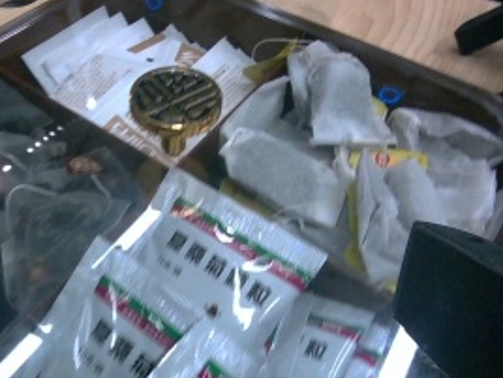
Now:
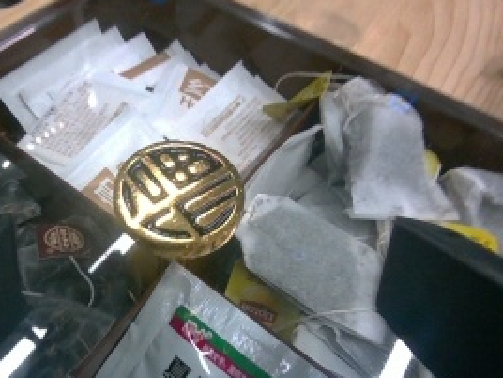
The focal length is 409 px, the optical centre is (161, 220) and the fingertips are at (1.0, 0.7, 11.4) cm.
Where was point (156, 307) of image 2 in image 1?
[161, 199]
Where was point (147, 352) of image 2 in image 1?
[154, 233]
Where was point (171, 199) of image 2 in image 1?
[169, 101]
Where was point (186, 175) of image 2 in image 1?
[180, 87]
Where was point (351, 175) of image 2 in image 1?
[312, 112]
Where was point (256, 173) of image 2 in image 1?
[235, 112]
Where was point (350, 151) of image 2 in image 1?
[311, 97]
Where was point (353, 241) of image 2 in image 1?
[315, 163]
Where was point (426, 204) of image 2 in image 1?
[372, 132]
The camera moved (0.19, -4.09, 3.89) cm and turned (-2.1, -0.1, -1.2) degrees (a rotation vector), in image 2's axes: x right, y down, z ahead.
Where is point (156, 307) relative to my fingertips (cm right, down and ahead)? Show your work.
Match in image 1: (161, 199)
Lens distortion: small
Corrected for the turn = (161, 199) rotated by (2.1, 0.1, 1.2) degrees = (162, 184)
Parallax in y = 184 - 307 = -123 px
Pixels from centre = 184 - 220 = -36 px
Depth = (focal length * move down - pixels from centre * move ahead) / parallax = (409 * (-4.09) - (-36) * 3.89) / (-123) = (-1672.81 - (-140.04)) / (-123) = -1532.77 / (-123) = 12.5 cm
Right of the camera = (x - centre x) * depth / focal length = (156 - 161) * 12.5 / 409 = -0.2 cm
Down from the camera = (y - centre y) * depth / focal length = (307 - 220) * 12.5 / 409 = 2.7 cm
Offset = (right, down, depth) - fingertips = (-0.2, 2.7, 12.5) - (1.0, 0.7, 11.4) = (-1.2, 2.0, 1.1) cm
Would closing now pinch that exact spot? no
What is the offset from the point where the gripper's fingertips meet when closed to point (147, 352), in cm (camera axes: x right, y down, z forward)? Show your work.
Match in image 1: (154, 233)
Lens distortion: small
Corrected for the turn = (154, 233) rotated by (2.1, 0.1, 1.2) degrees = (155, 218)
Parallax in y = 218 - 352 = -134 px
Pixels from centre = 218 - 220 = -2 px
Depth = (focal length * move down - pixels from centre * move ahead) / parallax = (409 * (-4.09) - (-2) * 3.89) / (-134) = (-1672.81 - (-7.78)) / (-134) = -1665.03 / (-134) = 12.4 cm
Right of the camera = (x - centre x) * depth / focal length = (147 - 161) * 12.4 / 409 = -0.4 cm
Down from the camera = (y - centre y) * depth / focal length = (352 - 220) * 12.4 / 409 = 4.0 cm
Offset = (right, down, depth) - fingertips = (-0.4, 4.0, 12.4) - (1.0, 0.7, 11.4) = (-1.4, 3.3, 1.0) cm
Would closing now pinch that exact spot? no
